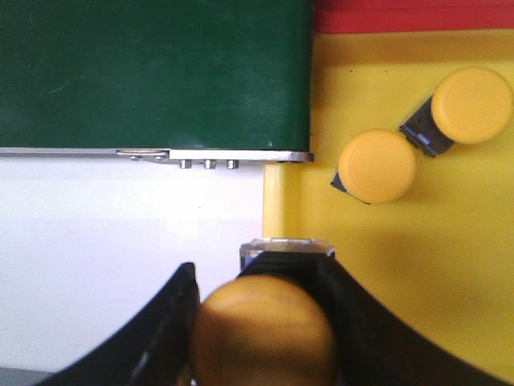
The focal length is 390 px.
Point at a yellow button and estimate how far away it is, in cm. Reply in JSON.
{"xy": [474, 100], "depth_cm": 19.6}
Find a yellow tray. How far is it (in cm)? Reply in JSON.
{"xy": [432, 252], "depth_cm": 26.8}
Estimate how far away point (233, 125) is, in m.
0.221
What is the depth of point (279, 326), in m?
0.091
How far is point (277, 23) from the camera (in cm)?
21.9
